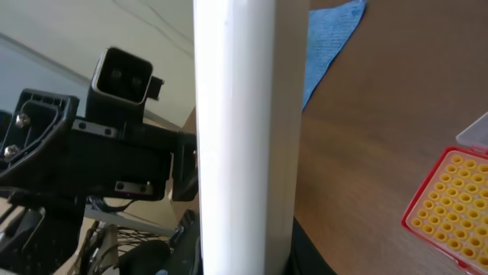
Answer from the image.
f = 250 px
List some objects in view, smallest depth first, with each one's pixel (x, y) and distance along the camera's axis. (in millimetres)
1. clear plastic lid: [476, 136], 222 mm
2. blue cloth: [329, 29], 501 mm

